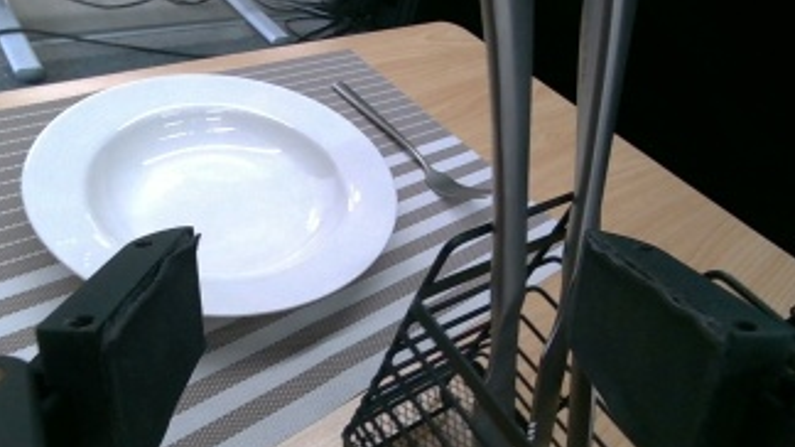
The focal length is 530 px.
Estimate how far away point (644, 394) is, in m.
0.084
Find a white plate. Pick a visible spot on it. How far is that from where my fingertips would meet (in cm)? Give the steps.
Where the fingertips would meet: pixel (376, 247), depth ≈ 10.8 cm
White plate: pixel (217, 153), depth ≈ 36.2 cm
Ahead = object depth - fingertip depth = 36.2 - 10.8 = 25.4 cm
Right of the fingertips ≈ -9.7 cm
Down from the fingertips ≈ -7.5 cm
Total distance = √(ahead² + right² + down²) = √(25.4² + (-9.7)² + (-7.5)²) = 28.2 cm
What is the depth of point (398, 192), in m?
0.390
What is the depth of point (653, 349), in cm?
8.2
